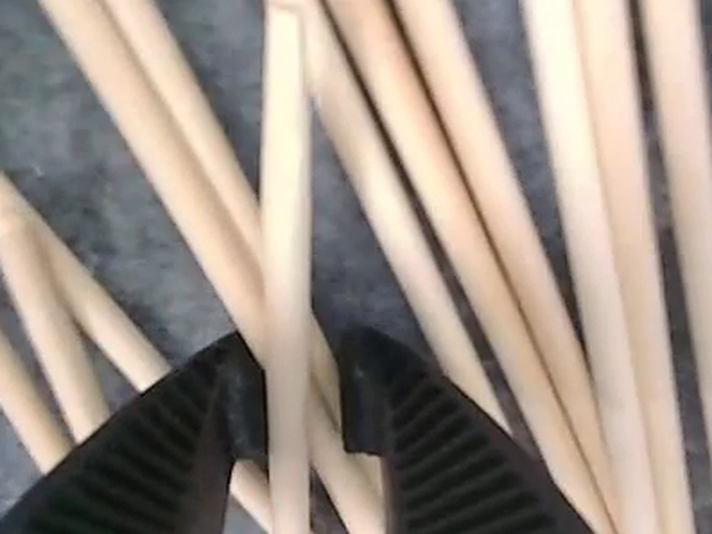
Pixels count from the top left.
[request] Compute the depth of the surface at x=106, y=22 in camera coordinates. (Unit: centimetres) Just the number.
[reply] 9.4
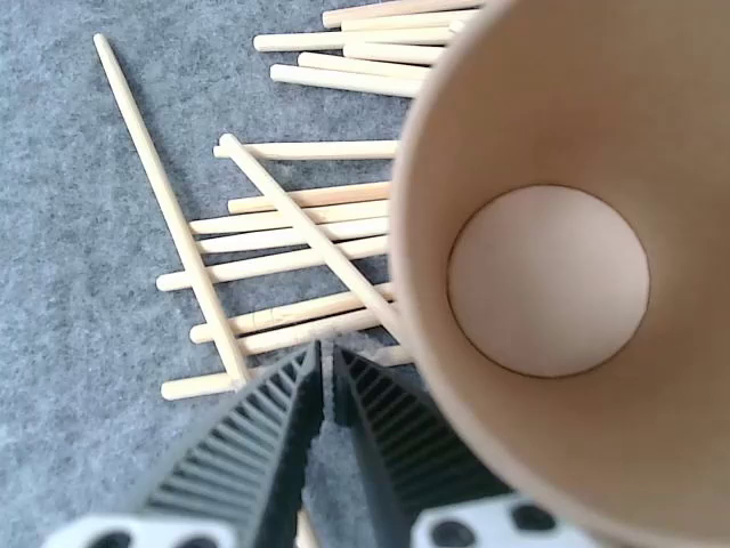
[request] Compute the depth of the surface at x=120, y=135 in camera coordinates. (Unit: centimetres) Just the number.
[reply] 18.1
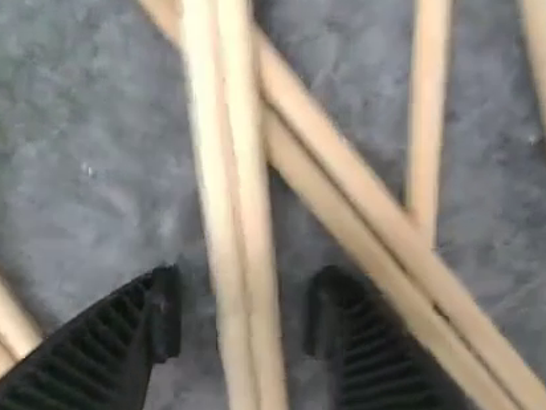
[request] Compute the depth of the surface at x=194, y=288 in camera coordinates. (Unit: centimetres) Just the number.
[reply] 12.0
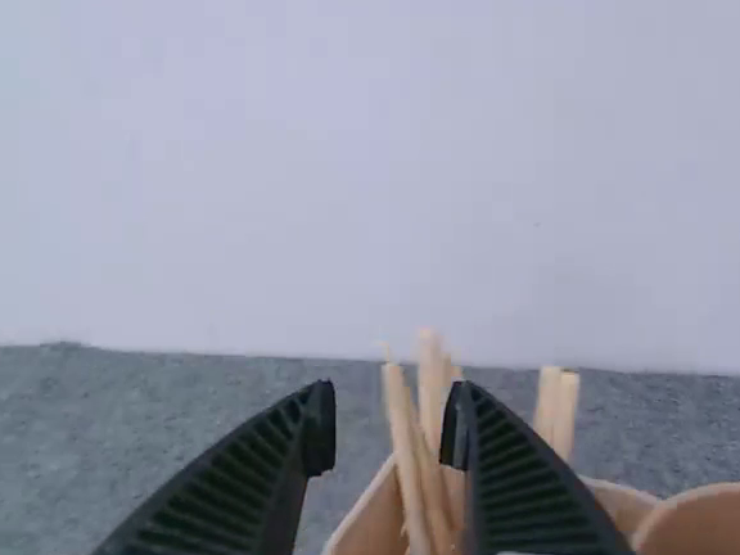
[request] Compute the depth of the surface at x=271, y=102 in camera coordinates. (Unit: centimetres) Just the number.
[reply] 34.8
